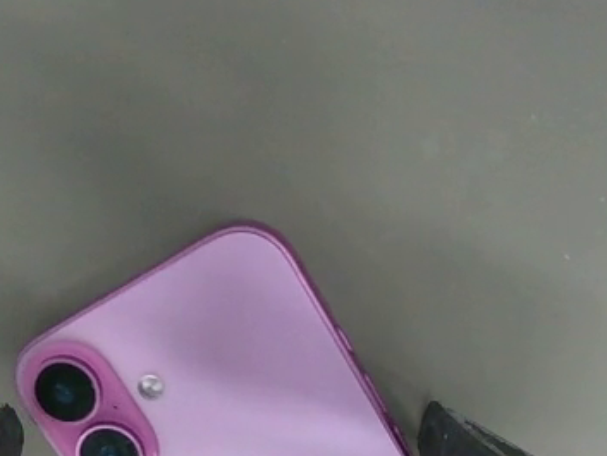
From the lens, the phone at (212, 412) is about 154 mm away.
